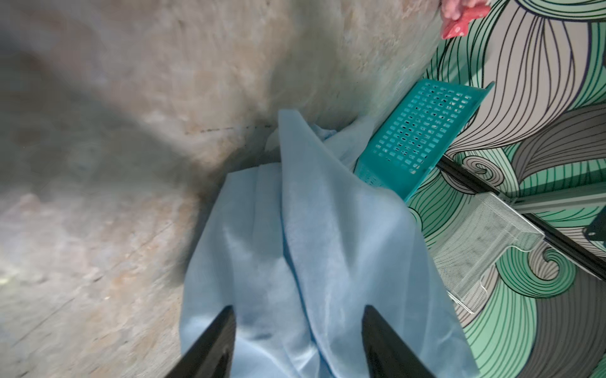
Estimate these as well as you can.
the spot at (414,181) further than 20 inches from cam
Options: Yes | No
No
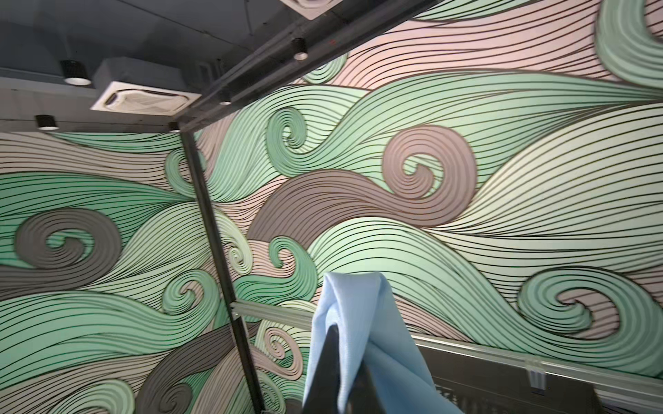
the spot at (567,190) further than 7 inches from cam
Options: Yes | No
Yes
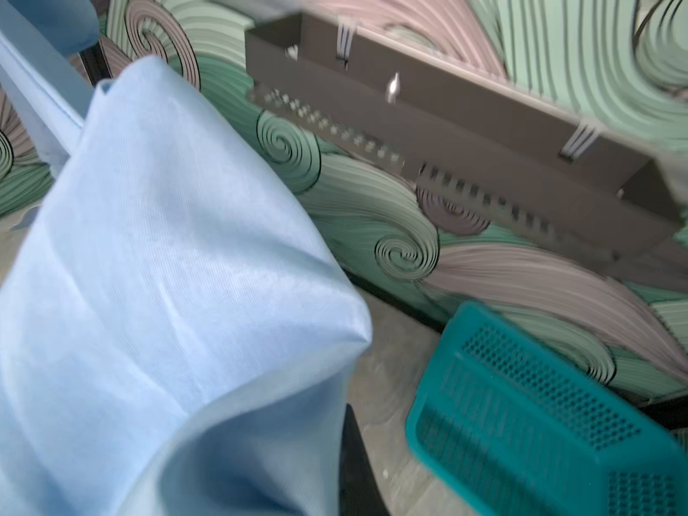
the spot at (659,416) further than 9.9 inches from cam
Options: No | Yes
Yes
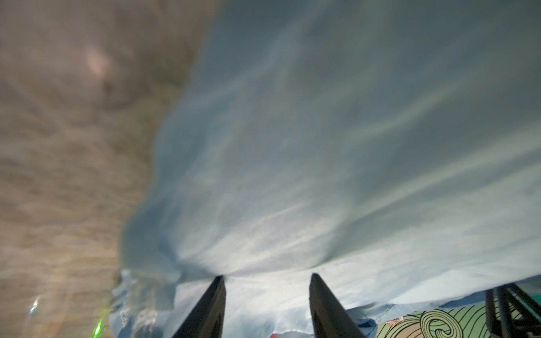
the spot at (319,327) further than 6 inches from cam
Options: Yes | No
No
